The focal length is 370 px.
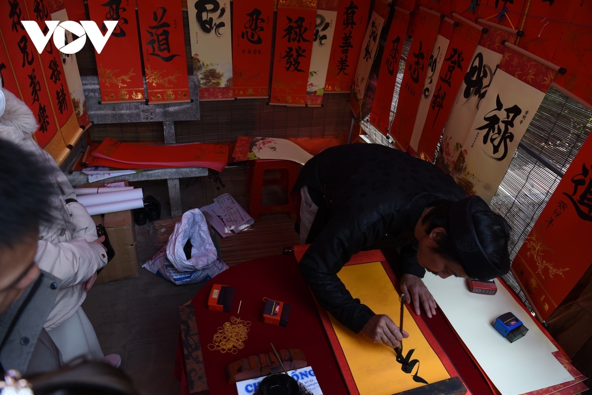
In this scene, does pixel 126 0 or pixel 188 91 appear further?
pixel 188 91

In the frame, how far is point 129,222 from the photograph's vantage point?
3.13 m

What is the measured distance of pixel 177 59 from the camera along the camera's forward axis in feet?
12.3

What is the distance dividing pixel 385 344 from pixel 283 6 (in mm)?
3396

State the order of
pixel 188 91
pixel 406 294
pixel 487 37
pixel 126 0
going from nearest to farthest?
pixel 406 294, pixel 487 37, pixel 126 0, pixel 188 91

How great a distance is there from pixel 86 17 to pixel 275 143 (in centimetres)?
217

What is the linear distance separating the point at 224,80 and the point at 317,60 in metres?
1.08

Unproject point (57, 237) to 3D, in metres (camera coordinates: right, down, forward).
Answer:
(-1.14, 0.19, 1.76)

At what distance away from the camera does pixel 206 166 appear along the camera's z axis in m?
3.94

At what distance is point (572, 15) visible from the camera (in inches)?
67.4

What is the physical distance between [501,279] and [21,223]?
2.27m

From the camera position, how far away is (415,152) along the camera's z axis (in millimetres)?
3090

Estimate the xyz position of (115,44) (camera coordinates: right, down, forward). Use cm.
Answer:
(-171, -145, 349)

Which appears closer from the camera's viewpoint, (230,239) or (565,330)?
(565,330)

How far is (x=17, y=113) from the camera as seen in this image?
5.97 ft

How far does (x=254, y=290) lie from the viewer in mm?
1875

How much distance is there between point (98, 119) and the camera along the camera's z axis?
378cm

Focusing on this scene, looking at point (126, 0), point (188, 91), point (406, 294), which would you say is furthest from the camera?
point (188, 91)

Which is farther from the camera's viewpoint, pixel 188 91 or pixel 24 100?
pixel 188 91

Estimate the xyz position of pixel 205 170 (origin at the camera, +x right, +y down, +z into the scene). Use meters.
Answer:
(-0.97, -0.29, 3.95)

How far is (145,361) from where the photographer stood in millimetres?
2719

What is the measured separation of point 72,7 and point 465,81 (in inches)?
127

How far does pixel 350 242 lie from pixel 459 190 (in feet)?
2.50
